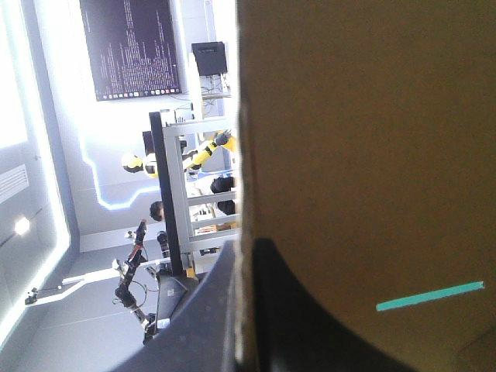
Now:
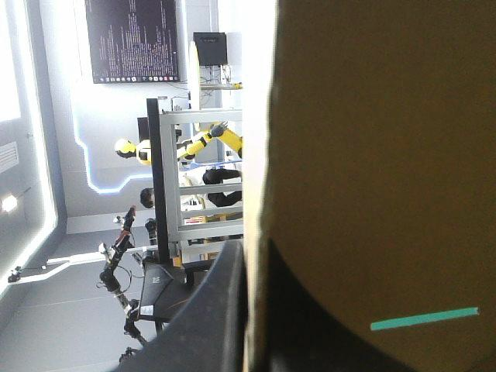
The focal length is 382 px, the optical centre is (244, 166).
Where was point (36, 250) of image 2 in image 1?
[51, 271]
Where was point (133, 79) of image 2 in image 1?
[135, 94]
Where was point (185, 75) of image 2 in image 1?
[186, 86]
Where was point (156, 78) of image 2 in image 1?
[157, 92]
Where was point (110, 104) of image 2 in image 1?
[114, 120]
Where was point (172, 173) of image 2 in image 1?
[179, 184]
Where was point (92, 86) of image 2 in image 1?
[96, 104]
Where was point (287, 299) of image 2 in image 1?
on the gripper
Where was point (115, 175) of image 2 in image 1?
[125, 190]
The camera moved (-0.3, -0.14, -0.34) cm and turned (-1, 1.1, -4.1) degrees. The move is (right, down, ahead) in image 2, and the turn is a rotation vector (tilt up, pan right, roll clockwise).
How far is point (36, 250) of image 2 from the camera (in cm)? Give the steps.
Same point in image 1: (51, 271)
Lens distortion: small
Corrected for the turn = (51, 271) rotated by (1, -1.1, 4.1) degrees = (36, 251)
Shift in y = 251 - 250 = 1 px, too small to triangulate
Depth: about 435.8 cm
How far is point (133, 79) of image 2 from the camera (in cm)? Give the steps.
Same point in image 1: (135, 94)
Lens distortion: small
Corrected for the turn = (135, 94) rotated by (1, -1.1, 4.1) degrees = (132, 79)
Shift in x = 132 - 133 = -1 px, too small to triangulate
Depth: about 467.9 cm
